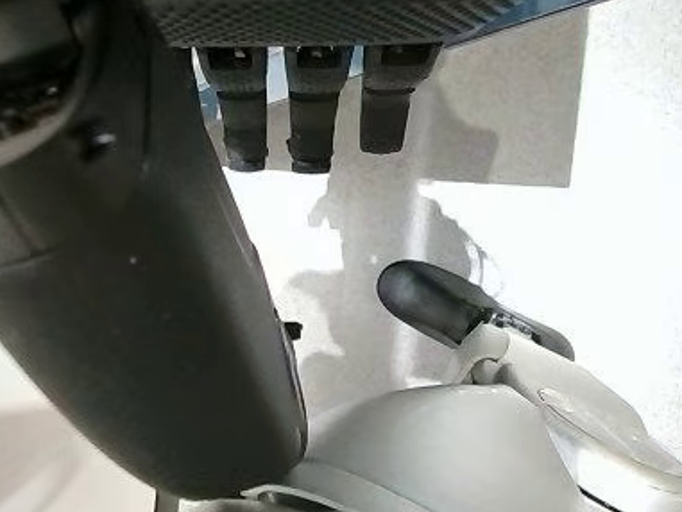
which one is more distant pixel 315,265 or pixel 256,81 pixel 315,265
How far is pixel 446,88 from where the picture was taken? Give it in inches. 27.4 in
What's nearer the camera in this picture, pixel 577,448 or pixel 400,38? pixel 400,38
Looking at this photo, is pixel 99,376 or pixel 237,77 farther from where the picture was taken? pixel 237,77
